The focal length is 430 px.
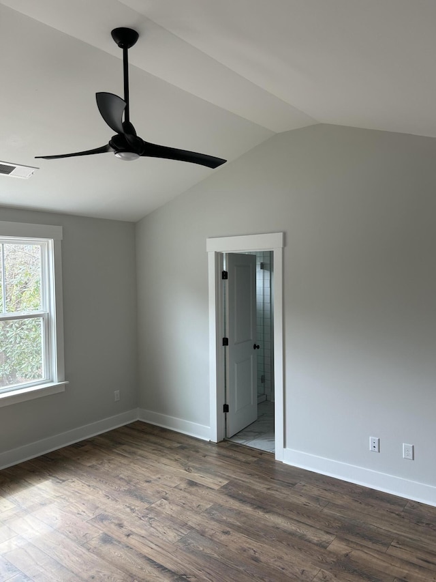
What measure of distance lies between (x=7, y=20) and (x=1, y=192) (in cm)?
186

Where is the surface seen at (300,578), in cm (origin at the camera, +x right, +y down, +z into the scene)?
(47, 165, 249)

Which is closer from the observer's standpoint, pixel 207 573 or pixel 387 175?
pixel 207 573

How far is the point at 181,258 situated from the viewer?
4.70 meters

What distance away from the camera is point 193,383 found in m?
4.68

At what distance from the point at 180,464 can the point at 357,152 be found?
3.12 m

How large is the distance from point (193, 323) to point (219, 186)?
1449 millimetres

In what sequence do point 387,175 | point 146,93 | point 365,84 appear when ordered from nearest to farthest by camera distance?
point 365,84 → point 146,93 → point 387,175

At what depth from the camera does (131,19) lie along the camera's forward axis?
6.73 ft

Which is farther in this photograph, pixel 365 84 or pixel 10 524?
pixel 10 524

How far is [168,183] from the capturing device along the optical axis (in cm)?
433

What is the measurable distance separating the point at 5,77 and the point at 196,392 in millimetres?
3341

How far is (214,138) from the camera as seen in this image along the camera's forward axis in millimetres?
3662

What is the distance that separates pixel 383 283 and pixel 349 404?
3.39 feet

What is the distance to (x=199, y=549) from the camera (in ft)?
9.05

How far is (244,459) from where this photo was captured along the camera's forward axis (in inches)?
160

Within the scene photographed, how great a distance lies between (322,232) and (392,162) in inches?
29.6

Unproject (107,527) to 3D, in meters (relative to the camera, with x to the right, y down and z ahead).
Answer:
(-0.77, 1.64, 3.02)

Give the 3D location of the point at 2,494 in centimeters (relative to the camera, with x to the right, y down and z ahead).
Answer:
(-173, 163, 348)

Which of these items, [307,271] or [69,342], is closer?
[307,271]

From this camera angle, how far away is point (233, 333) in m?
4.62

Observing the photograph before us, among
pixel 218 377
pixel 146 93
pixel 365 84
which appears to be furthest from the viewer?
pixel 218 377

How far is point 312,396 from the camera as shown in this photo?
3.80 meters
